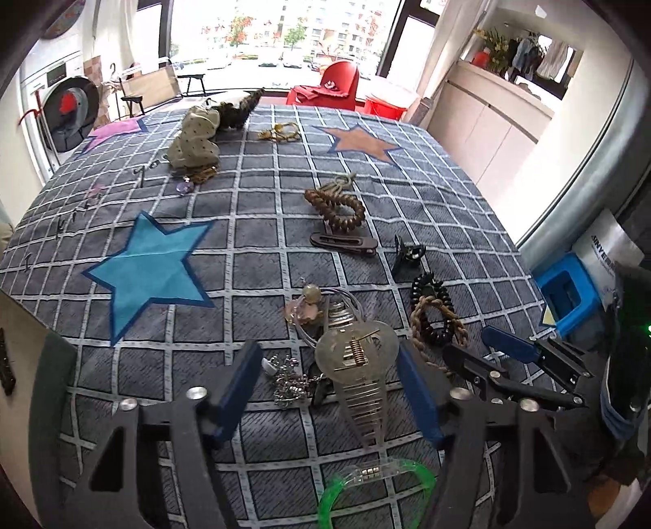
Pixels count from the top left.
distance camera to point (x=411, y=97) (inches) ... 57.3
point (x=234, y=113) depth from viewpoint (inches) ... 10.9
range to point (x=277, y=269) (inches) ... 7.4
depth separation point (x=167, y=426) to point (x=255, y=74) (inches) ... 54.9
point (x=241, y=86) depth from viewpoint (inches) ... 59.1
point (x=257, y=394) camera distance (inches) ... 5.3
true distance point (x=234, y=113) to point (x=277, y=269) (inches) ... 10.1
